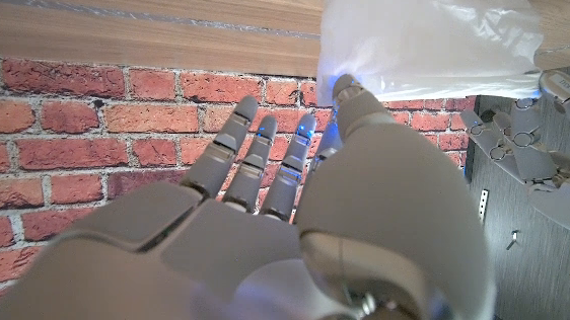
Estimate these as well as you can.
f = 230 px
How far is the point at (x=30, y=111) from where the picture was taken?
0.446 m

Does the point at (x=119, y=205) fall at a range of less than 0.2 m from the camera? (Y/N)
Y

